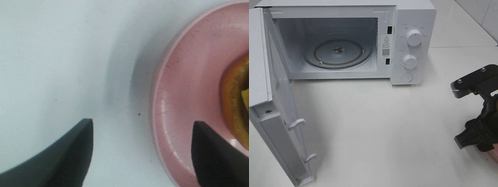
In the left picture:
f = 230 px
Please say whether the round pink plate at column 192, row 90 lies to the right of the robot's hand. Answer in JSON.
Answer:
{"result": true}
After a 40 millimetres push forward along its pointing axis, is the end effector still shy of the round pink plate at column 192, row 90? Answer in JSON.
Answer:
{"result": true}
